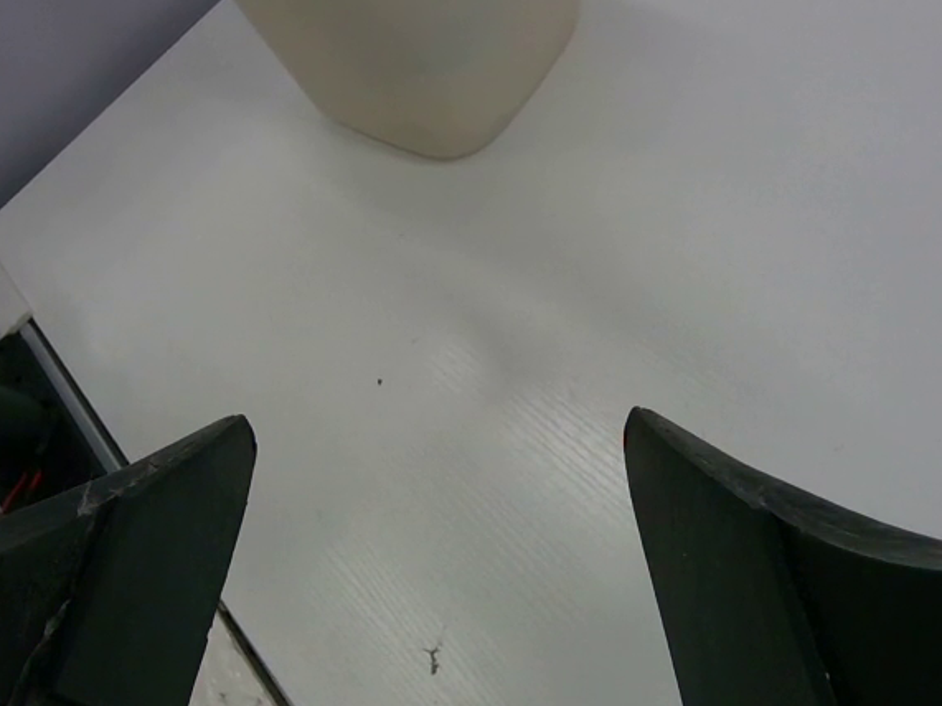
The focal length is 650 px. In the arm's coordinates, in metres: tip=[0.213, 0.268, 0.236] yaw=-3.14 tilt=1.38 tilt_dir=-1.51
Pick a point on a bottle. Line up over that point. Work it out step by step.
Bottle: pixel (418, 43)
Where the gripper would land: (572, 573)
Error right in the picture ~ -0.043 m
Error up in the picture ~ 0.260 m
Picture right, in the arm's axes = (cos(yaw), sin(yaw)) = (cos(-3.14), sin(-3.14)) = (-1.000, -0.002)
Picture up, in the arm's axes = (-sin(yaw), cos(yaw)) = (0.002, -1.000)
Move = error right * picture right + error up * picture up = -0.043 * (-1.000, -0.002) + 0.260 * (0.002, -1.000) = (0.044, -0.260) m
Target = tip + move = (0.213, 0.268) + (0.044, -0.260) = (0.257, 0.008) m
Distance to move = sqrt(0.044**2 + (-0.260)**2) = 0.264 m
Lined up before the move (within 0.02 m)? 0.264 >= 0.02, so no
